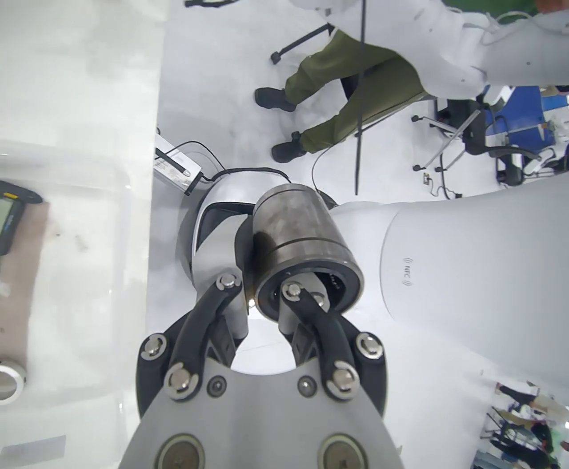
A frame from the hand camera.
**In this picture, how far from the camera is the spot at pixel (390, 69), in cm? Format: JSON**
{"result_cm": 70.0}

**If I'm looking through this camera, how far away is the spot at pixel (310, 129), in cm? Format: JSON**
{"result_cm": 112.0}

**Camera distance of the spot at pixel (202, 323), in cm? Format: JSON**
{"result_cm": 7.9}

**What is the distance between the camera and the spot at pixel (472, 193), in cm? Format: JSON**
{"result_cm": 273.3}

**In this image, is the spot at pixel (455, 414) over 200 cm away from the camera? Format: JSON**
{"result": true}

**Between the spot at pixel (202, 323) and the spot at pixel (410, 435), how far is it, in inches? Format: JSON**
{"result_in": 122.8}

